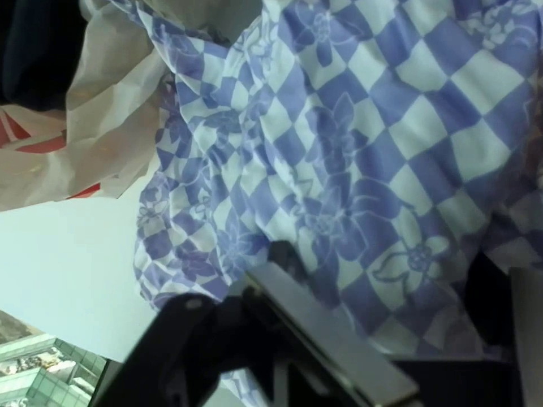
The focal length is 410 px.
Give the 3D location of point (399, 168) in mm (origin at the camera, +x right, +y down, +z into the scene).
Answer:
(40, -11, 126)

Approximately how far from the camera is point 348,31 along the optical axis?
133 millimetres

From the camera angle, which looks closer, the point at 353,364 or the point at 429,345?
the point at 353,364

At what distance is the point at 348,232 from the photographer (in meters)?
0.13

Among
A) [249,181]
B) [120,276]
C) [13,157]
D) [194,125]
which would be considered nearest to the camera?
[249,181]

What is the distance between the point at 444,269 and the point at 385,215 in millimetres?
24

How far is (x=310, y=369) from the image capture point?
86 millimetres

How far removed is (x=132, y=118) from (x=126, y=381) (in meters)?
0.20

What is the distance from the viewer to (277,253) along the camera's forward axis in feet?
0.49

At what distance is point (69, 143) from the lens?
0.801 ft

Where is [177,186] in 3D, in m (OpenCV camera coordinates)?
(-0.053, -0.010, 0.236)

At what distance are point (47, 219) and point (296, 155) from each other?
17.06 inches

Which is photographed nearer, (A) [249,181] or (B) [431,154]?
(B) [431,154]

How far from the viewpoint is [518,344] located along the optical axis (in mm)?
88

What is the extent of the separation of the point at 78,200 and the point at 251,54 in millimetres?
354

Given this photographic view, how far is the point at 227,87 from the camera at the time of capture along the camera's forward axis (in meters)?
0.20

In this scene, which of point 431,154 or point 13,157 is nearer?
point 431,154

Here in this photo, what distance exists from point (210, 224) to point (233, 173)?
47 millimetres

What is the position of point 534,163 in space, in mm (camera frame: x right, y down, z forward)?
(90, -14, 137)

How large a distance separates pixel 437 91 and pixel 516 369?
8.1 centimetres

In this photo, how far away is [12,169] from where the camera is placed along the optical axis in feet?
0.80

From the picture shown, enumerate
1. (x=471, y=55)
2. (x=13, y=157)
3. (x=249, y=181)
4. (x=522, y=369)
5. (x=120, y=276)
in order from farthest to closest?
1. (x=120, y=276)
2. (x=13, y=157)
3. (x=249, y=181)
4. (x=471, y=55)
5. (x=522, y=369)

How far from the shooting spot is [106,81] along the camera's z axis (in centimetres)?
24.8
